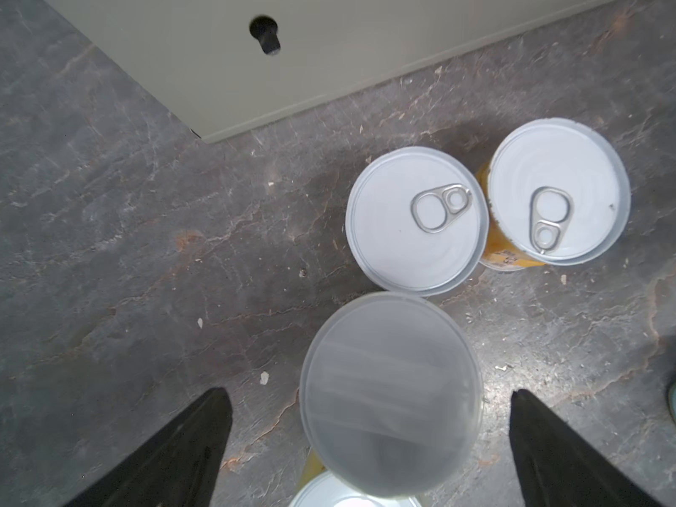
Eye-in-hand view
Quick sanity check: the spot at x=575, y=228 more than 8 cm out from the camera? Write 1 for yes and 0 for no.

1

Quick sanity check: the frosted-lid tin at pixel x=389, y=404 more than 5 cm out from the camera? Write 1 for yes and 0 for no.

1

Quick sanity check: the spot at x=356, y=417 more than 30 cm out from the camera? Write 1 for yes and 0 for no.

0

